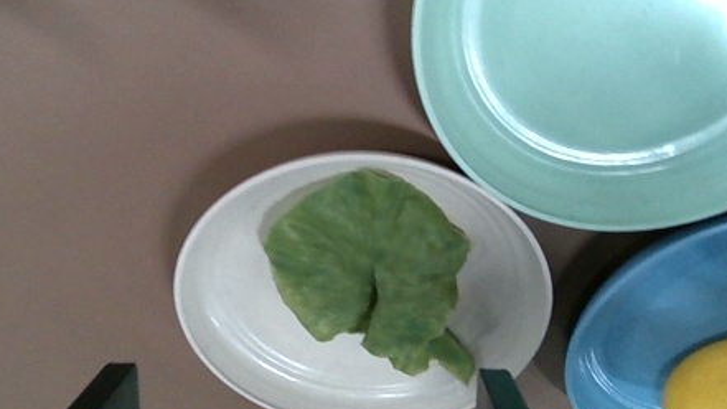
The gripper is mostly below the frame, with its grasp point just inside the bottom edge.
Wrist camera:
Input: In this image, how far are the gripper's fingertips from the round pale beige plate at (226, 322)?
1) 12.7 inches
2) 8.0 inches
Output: 2
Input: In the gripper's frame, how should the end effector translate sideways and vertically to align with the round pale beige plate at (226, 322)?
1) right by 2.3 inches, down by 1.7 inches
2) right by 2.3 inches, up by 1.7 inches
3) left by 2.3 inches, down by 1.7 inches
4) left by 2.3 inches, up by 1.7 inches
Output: 3
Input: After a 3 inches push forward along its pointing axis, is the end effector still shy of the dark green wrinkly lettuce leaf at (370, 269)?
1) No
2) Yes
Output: 2
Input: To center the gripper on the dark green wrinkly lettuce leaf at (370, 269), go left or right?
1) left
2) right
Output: 2
